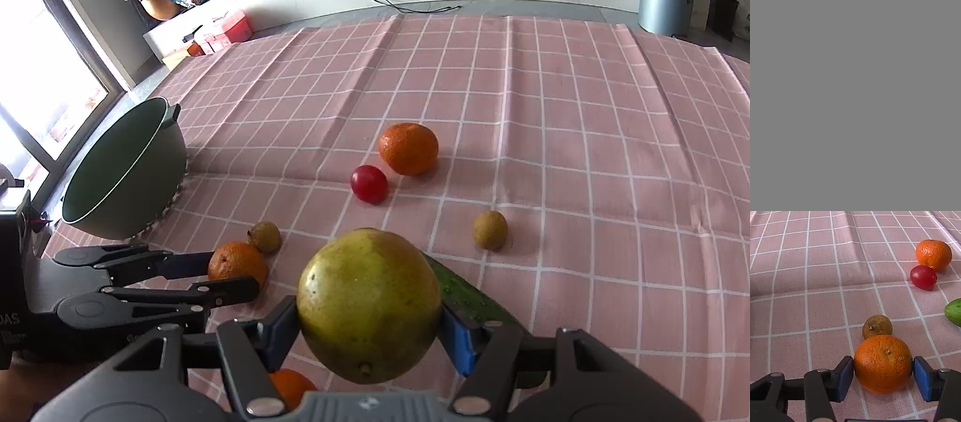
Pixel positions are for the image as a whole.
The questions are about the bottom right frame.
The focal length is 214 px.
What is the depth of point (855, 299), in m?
0.23
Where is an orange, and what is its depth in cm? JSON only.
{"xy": [883, 363], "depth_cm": 13.9}
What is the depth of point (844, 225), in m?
0.32
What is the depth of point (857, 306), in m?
0.22
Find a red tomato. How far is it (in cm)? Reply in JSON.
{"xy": [923, 277], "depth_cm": 23.9}
